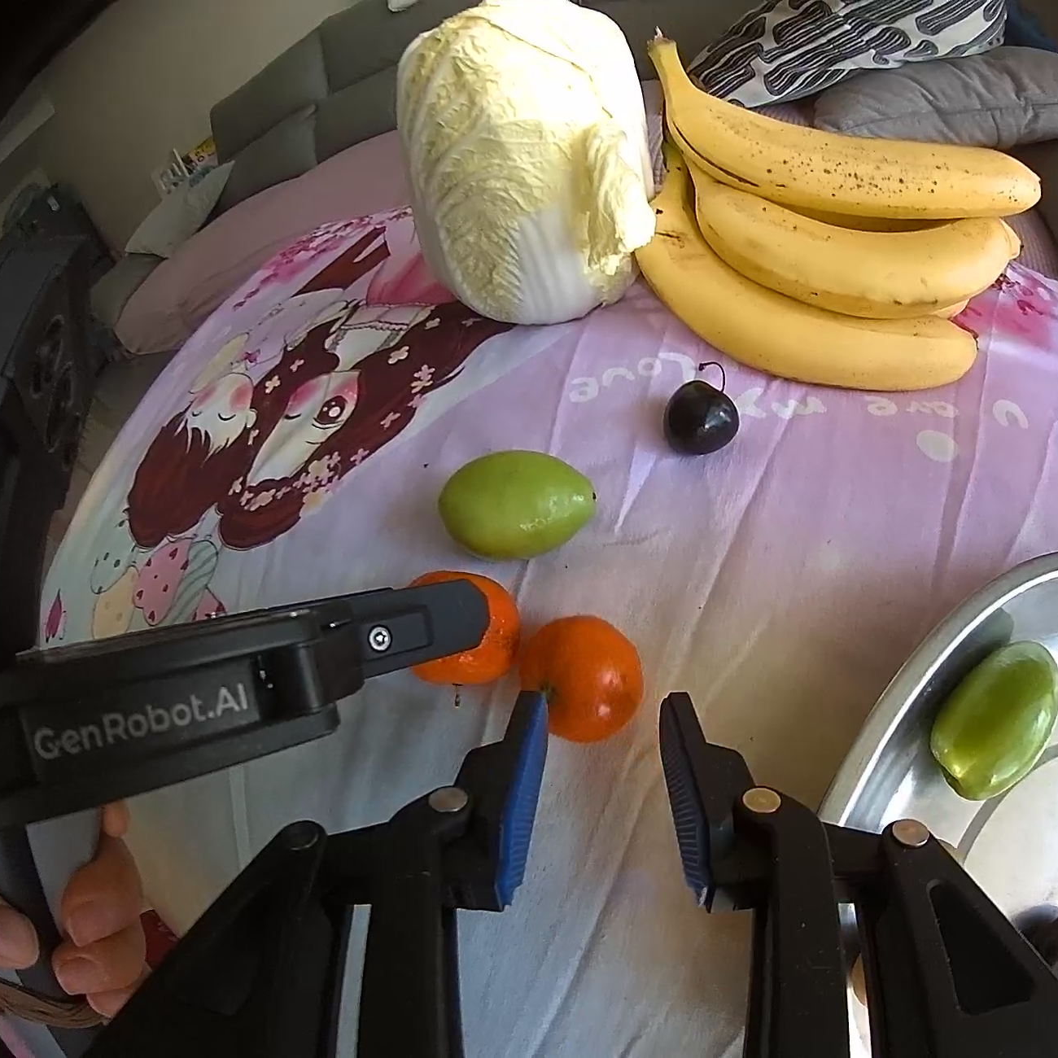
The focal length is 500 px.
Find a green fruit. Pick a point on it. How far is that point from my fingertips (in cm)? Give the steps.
Where the fingertips would meet: pixel (601, 711), depth: about 12.9 cm
Green fruit: pixel (509, 504), depth: about 15.9 cm
Ahead = object depth - fingertip depth = 15.9 - 12.9 = 3.0 cm
Right of the fingertips: about -3.0 cm
Down from the fingertips: about -5.9 cm
Total distance = sqrt(ahead^2 + right^2 + down^2) = sqrt(3.0^2 + (-3.0)^2 + (-5.9)^2) = 7.3 cm
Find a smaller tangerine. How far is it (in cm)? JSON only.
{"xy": [487, 662], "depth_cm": 14.6}
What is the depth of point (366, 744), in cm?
16.2
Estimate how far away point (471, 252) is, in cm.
18.3
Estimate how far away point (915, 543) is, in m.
0.152
